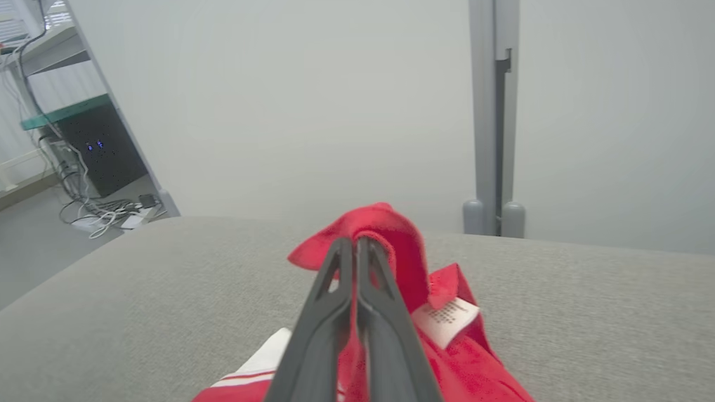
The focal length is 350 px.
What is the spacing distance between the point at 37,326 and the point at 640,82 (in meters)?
0.821

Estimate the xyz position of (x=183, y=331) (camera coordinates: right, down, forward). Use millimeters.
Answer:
(-160, 119, 308)

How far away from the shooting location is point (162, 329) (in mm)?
316

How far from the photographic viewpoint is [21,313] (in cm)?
40.3

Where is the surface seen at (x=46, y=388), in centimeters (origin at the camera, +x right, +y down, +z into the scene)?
(-27.1, 16.3, 27.9)

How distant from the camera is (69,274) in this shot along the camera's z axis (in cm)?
47.6

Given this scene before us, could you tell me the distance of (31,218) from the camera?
206.3cm

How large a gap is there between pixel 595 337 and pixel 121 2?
1.081 meters

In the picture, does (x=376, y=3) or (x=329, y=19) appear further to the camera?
(x=329, y=19)

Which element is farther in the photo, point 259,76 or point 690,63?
point 259,76

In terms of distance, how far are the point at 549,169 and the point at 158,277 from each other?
610 mm

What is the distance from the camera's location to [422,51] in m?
0.591

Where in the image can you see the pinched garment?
[392,242]

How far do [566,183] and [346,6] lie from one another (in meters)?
0.478

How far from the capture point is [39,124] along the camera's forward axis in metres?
1.754

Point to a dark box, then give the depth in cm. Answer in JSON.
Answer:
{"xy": [102, 152], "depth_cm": 202.2}

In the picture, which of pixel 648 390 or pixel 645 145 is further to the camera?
pixel 645 145

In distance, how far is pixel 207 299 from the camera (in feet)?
1.132

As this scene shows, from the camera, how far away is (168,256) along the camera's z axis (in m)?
0.456
